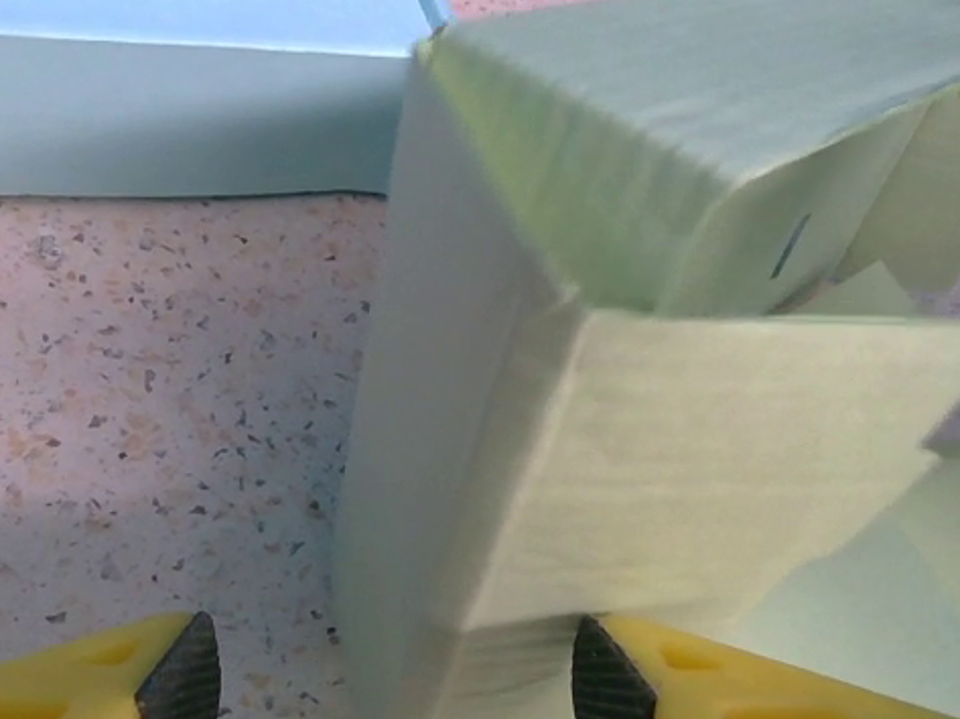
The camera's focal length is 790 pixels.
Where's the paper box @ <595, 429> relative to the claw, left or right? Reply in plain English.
The paper box @ <595, 429> lies to the gripper's right.
